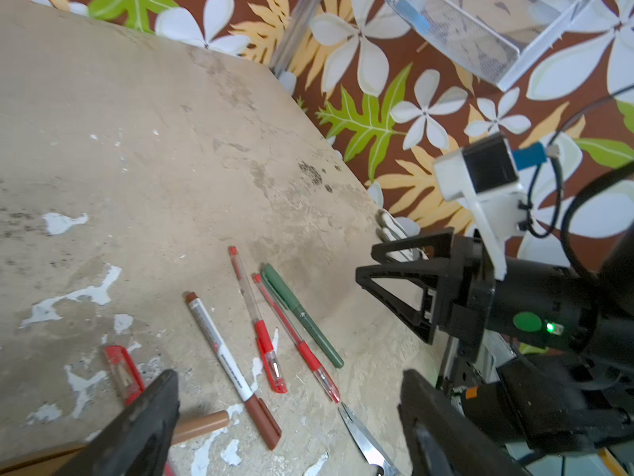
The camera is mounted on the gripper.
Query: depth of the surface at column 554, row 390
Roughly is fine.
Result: The image puts the surface at column 554, row 390 at a depth of 311 millimetres.
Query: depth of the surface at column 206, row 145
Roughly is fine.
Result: The image puts the surface at column 206, row 145 at a depth of 369 millimetres.
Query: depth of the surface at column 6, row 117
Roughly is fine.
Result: The image puts the surface at column 6, row 117 at a depth of 218 millimetres.
